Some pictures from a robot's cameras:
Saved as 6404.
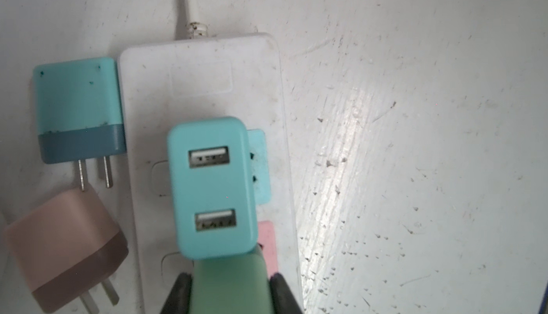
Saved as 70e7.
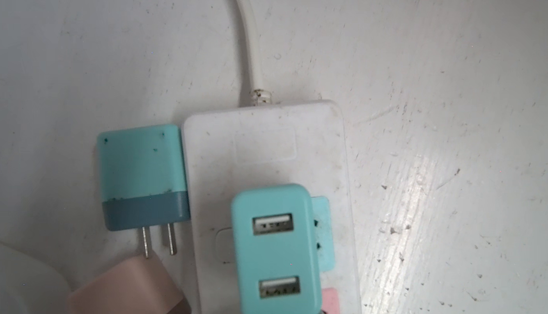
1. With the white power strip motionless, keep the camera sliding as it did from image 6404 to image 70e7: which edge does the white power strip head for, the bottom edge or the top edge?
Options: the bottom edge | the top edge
the bottom edge
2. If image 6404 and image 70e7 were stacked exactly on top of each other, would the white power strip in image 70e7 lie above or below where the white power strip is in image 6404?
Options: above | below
below
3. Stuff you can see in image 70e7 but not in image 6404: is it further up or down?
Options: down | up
up
